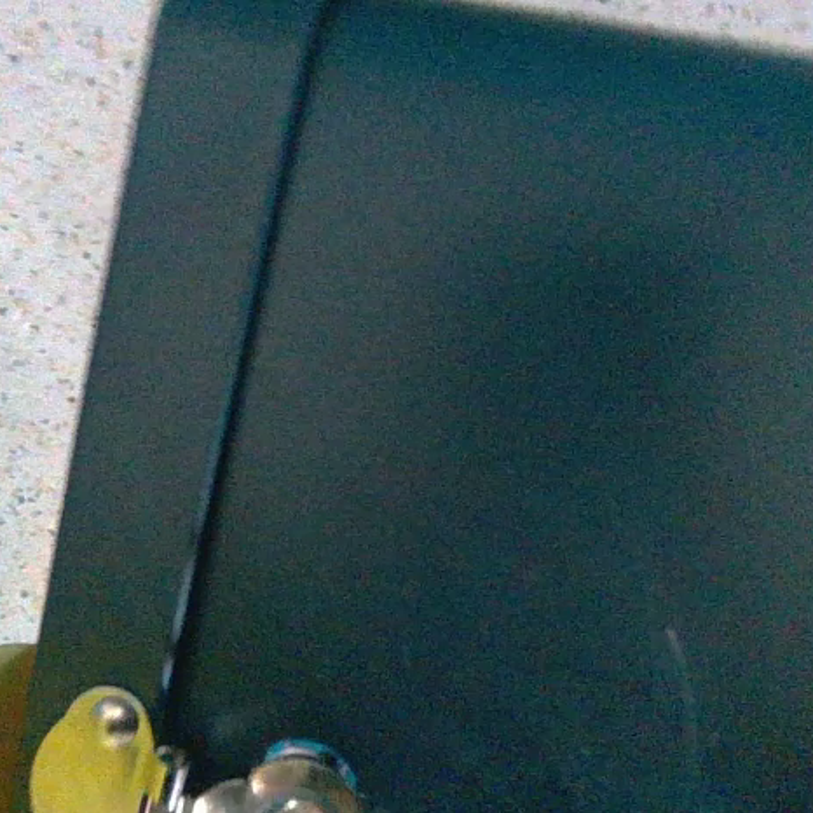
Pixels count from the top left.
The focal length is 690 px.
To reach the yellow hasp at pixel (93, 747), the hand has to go left.
